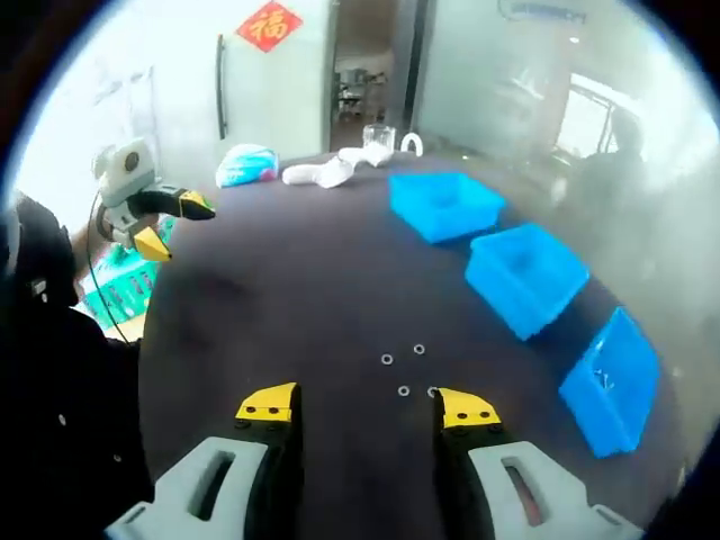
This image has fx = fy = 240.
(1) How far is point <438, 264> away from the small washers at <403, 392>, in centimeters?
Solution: About 16.4 centimetres apart.
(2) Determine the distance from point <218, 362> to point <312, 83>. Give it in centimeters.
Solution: roughly 163.8 centimetres
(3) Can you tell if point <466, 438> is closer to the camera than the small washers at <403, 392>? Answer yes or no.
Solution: yes
